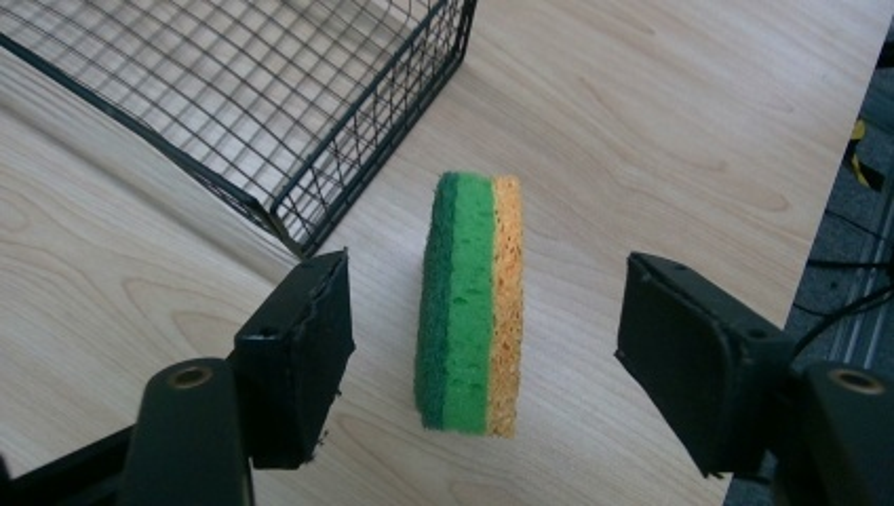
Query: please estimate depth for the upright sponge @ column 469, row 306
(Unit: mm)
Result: 124 mm
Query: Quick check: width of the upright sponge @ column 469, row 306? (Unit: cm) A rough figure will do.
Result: 3 cm
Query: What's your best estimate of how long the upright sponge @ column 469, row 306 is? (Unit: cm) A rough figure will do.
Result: 7 cm
